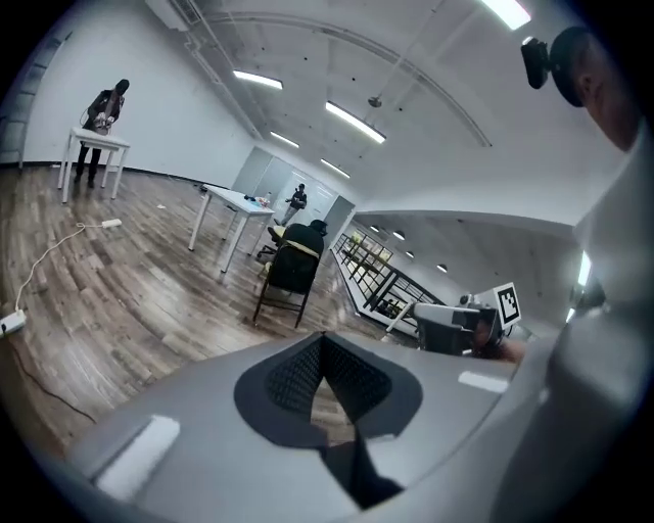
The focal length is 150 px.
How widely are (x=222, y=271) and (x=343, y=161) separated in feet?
18.520

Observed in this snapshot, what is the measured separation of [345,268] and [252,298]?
357.3 centimetres

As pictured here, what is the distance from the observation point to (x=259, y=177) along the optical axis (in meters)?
5.251

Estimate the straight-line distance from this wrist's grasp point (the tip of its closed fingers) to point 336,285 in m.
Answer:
3.234

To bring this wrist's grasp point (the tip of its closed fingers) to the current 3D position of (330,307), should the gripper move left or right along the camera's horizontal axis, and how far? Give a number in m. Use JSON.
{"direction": "right", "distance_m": 0.128}

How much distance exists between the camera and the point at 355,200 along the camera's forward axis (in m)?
5.626

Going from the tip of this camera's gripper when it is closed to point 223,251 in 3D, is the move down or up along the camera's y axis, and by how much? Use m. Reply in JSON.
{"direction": "up", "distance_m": 0.146}

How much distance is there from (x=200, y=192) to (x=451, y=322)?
5355 mm

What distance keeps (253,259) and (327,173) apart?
4714mm

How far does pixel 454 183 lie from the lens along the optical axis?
1.803 metres

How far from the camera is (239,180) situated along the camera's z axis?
5238 millimetres

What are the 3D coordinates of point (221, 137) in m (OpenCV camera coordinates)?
(-3.222, -3.912, 3.645)

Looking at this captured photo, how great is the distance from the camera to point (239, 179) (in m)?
5.229

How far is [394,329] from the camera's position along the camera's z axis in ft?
8.982

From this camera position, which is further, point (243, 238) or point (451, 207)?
point (243, 238)

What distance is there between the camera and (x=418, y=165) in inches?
113.57

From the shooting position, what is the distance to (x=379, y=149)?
11.836 feet

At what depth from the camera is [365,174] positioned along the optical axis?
5.293 meters

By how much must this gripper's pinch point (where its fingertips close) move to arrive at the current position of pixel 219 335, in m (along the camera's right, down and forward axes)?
(-0.741, 0.500, 0.807)

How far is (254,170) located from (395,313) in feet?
21.480

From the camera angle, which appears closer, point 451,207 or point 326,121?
point 451,207

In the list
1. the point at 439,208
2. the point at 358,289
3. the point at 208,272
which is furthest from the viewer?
the point at 358,289

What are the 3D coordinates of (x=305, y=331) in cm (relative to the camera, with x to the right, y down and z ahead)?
(-16.8, 74.8, 148.3)

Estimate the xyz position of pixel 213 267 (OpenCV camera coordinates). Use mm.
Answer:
(-1199, 95, 1499)

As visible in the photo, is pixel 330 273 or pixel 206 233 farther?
pixel 330 273

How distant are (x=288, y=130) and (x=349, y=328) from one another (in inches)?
271.85

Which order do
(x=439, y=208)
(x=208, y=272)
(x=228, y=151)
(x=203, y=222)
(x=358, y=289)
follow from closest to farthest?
(x=208, y=272) < (x=439, y=208) < (x=203, y=222) < (x=358, y=289) < (x=228, y=151)
